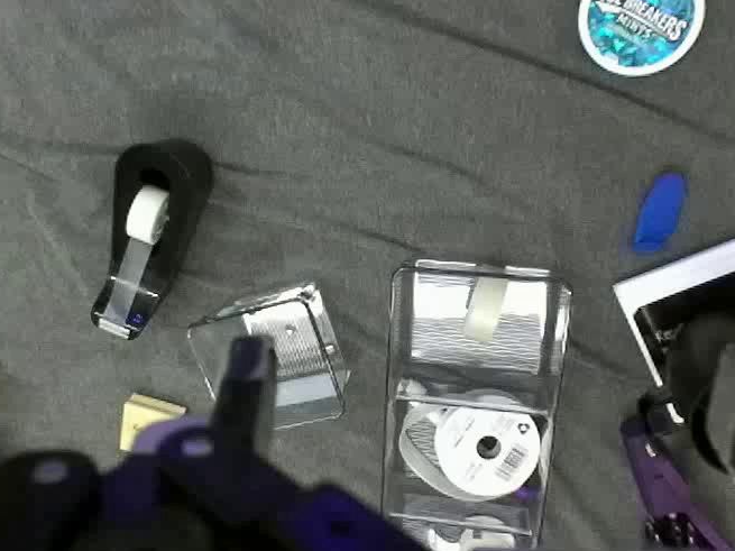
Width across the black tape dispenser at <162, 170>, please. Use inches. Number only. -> 2
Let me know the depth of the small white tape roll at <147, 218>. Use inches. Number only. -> 24
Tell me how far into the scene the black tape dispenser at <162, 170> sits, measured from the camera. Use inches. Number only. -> 24
